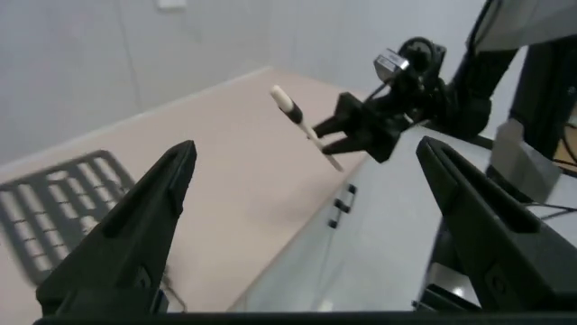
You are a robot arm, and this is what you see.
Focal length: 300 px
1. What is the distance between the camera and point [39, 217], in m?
0.288 m
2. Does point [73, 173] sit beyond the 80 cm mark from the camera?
Nope
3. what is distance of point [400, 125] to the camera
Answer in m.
0.431 m
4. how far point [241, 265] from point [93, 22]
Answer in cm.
59.8 cm
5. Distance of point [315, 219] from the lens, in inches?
27.1 in
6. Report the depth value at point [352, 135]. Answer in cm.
44.8 cm
